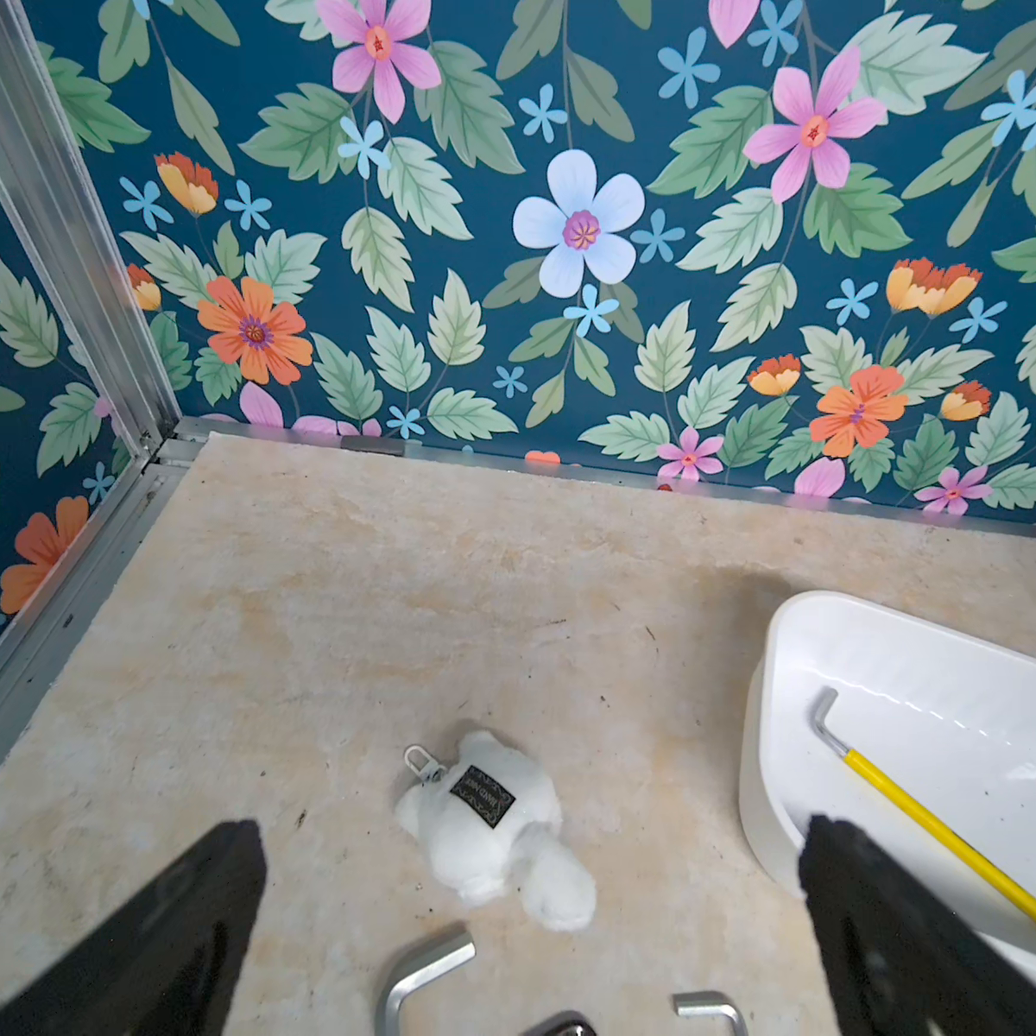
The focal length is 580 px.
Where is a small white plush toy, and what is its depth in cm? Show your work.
Location: (481, 814)
Endpoints: (442, 773), (586, 925)
Apparent span = √((586 - 442)² + (925 - 773)²) = 209 px
Physical span ≈ 9.5 cm
Distance = focal length × physical span / apparent span = 580 × 9.5 / 209 = 26.4 cm
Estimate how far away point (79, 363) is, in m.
0.443
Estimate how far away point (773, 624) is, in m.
0.333
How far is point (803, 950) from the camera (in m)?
0.295
